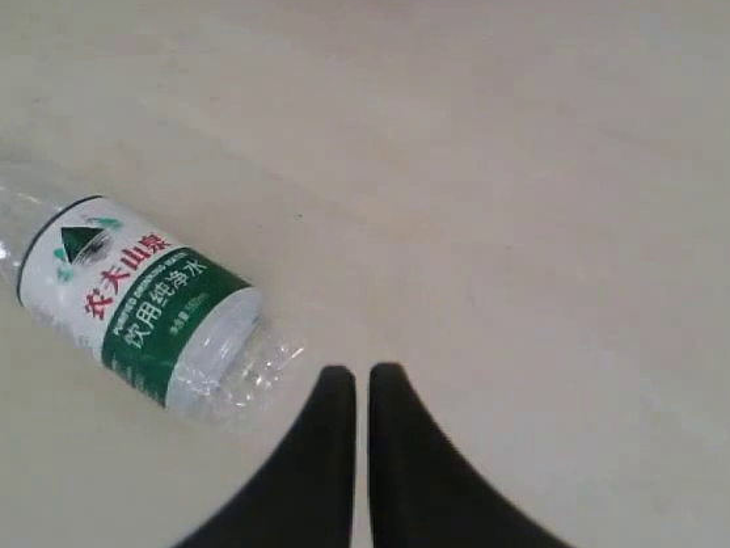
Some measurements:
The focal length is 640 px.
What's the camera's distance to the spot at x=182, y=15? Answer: 38.0 cm
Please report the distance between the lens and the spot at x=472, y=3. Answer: 35.5 cm
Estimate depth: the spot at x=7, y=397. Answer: 34.0 cm
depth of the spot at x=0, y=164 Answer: 32.9 cm
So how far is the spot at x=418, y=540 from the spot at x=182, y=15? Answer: 38.0 cm
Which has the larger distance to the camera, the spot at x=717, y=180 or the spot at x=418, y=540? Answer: The spot at x=717, y=180
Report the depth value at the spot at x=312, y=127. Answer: 35.1 cm
